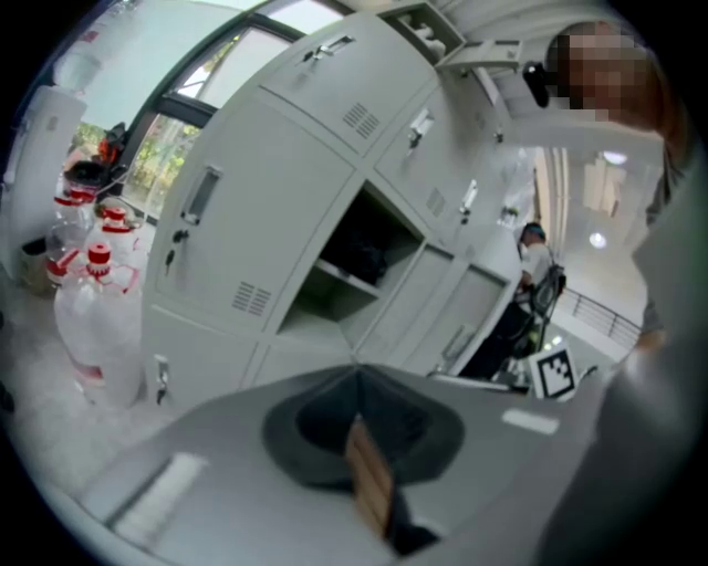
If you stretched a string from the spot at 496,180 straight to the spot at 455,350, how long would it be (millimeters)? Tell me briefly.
The distance of the spot at 496,180 from the spot at 455,350 is about 720 millimeters.
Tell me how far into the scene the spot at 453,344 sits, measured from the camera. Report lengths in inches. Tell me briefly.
The camera sees the spot at 453,344 at a depth of 14.5 inches.
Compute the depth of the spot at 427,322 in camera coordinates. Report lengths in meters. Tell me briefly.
The distance from the camera to the spot at 427,322 is 0.403 meters.
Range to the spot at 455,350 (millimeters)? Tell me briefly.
Seen from the camera, the spot at 455,350 lies at a depth of 362 millimeters.
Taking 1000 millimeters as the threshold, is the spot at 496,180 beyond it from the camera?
no
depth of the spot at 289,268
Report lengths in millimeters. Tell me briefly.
The spot at 289,268 is at a depth of 328 millimeters.
